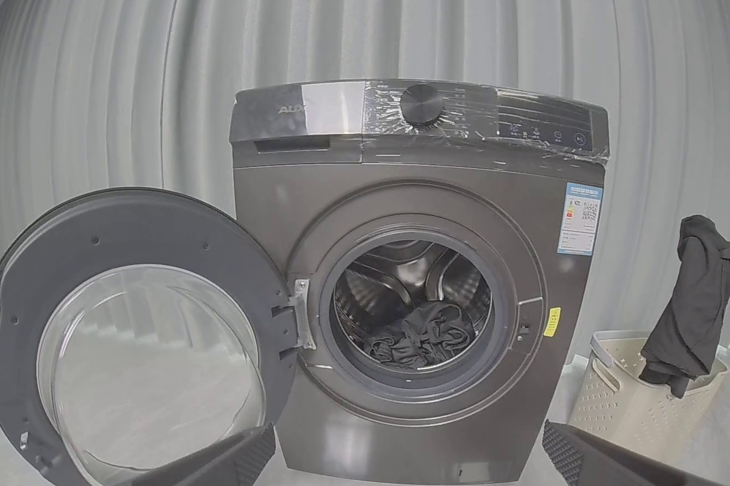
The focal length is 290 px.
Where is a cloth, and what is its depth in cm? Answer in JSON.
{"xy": [434, 333], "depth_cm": 66.5}
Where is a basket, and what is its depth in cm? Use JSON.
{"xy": [636, 415], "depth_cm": 49.9}
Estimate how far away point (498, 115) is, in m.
0.36
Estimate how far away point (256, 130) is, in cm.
36.9
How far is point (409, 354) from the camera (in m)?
0.60
